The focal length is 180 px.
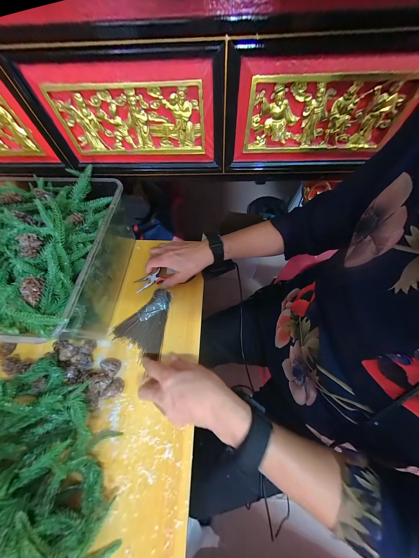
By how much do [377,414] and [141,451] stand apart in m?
0.320

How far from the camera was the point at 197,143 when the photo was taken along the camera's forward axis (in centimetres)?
30.1

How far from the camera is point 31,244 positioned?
0.799 feet

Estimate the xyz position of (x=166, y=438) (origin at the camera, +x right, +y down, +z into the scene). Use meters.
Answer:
(-0.067, 0.247, 0.280)

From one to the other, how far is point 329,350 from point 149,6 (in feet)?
1.435

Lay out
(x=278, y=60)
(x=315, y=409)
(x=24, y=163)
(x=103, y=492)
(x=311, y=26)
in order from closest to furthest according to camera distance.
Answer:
(x=311, y=26), (x=278, y=60), (x=103, y=492), (x=315, y=409), (x=24, y=163)

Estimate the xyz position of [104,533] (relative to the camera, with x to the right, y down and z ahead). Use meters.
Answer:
(-0.136, 0.332, 0.236)

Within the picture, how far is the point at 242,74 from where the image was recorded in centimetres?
22.5

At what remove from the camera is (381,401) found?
0.199m

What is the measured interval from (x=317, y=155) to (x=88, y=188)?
1.339 feet

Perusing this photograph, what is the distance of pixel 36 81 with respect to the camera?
24.4 centimetres

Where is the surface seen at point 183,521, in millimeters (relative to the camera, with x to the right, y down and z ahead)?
(-34, 322, 240)

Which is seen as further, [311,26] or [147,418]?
[147,418]

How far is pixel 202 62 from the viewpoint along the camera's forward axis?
8.63 inches

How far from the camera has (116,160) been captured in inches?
13.07

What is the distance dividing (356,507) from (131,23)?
543 millimetres

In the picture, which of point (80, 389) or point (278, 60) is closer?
point (278, 60)

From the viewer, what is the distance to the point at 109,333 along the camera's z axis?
35.5 centimetres

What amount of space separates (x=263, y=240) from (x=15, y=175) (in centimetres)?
49.4

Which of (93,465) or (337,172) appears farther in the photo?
(337,172)

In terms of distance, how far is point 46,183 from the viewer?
0.347m

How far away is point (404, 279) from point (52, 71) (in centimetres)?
48.5

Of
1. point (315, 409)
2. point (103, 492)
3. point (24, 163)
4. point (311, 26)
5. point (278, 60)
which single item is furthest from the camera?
point (24, 163)
